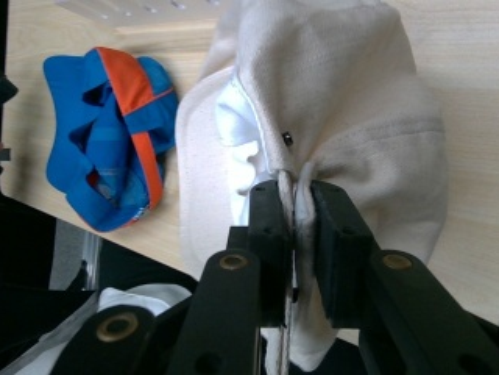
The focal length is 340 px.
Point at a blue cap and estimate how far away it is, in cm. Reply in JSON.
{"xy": [111, 128], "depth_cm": 34.3}
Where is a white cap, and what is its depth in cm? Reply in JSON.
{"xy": [340, 102], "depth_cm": 12.3}
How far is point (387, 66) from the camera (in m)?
0.138
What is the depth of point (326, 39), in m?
0.110
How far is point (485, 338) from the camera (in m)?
0.051
